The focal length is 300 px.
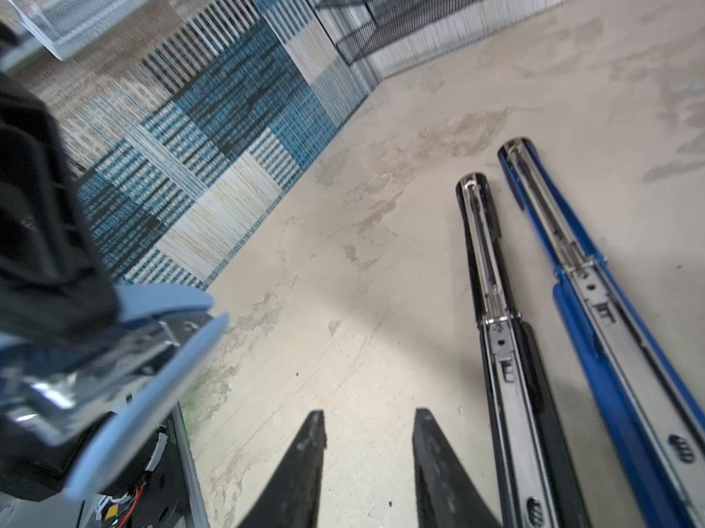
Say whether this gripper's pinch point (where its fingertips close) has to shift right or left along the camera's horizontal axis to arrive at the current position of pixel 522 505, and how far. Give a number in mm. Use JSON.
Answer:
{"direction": "right", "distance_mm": 65}

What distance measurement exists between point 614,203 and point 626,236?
30 millimetres

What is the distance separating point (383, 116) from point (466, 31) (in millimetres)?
218

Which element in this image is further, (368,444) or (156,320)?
(368,444)

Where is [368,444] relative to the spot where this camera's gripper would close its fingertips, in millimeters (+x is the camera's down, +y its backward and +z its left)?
(66, -110, -7)

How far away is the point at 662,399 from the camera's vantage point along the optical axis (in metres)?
0.111

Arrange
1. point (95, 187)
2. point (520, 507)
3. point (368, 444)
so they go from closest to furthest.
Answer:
point (520, 507), point (368, 444), point (95, 187)

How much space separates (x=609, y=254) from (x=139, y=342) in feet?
0.793

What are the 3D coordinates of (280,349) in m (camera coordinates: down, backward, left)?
(0.087, -0.331, 0.078)

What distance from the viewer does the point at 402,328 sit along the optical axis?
245mm

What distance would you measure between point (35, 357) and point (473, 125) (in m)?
0.407

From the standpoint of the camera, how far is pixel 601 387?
0.138 m

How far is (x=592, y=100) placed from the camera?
0.264 meters

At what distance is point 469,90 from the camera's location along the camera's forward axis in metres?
0.420

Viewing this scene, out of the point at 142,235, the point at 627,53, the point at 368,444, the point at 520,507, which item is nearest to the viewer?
the point at 520,507

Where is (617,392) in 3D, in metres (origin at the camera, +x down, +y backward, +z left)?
(0.055, -0.130, -0.122)

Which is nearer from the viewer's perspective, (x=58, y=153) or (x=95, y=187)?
(x=58, y=153)

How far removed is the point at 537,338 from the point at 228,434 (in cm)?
28.6

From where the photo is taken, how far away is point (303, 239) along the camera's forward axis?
457 millimetres

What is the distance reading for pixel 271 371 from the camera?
12.47 inches

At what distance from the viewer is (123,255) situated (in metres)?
0.563

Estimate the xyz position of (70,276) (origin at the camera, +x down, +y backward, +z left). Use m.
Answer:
(0.003, -0.084, 0.074)

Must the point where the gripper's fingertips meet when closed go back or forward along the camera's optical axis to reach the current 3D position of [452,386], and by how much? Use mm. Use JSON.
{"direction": "forward", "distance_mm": 98}

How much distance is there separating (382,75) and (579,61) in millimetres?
536

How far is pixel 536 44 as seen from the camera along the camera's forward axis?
1.259ft

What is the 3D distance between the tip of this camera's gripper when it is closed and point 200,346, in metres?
0.058

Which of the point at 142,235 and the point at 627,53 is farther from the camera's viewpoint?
the point at 142,235
